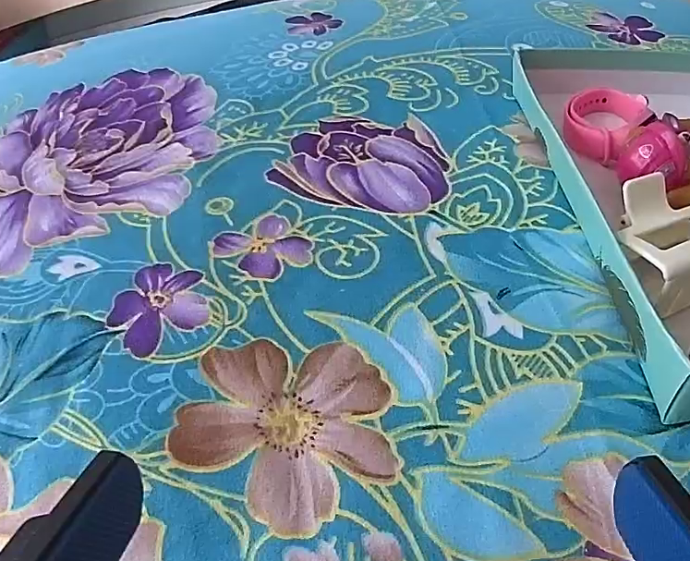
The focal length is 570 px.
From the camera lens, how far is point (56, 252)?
0.258 m

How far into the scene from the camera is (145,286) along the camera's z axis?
0.233 meters

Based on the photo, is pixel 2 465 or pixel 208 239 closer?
pixel 2 465

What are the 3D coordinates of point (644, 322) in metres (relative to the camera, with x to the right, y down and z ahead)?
(0.100, 0.014, 0.171)

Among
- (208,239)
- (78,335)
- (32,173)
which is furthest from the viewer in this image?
(32,173)

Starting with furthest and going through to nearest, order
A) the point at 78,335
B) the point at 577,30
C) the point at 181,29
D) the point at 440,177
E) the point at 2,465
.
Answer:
the point at 181,29 > the point at 577,30 > the point at 440,177 > the point at 78,335 > the point at 2,465

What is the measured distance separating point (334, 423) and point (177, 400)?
0.057 m

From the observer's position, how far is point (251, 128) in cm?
31.8

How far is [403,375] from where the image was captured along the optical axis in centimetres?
19.3

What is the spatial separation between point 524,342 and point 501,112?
0.169m

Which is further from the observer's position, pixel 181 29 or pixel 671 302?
pixel 181 29

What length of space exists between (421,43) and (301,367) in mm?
270

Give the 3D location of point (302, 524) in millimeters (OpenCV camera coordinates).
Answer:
(-13, 72, 158)

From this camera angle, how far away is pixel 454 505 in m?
0.157

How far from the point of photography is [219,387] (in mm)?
195

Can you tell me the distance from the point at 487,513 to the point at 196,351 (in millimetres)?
119

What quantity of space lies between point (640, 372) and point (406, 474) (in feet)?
0.305

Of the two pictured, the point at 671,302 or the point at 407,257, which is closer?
the point at 671,302

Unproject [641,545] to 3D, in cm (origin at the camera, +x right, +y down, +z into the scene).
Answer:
(5.7, 5.2, 9.1)

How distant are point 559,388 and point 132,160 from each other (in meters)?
0.260

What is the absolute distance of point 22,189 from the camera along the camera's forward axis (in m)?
0.301

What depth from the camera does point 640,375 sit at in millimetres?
182

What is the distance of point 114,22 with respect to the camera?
1554 millimetres
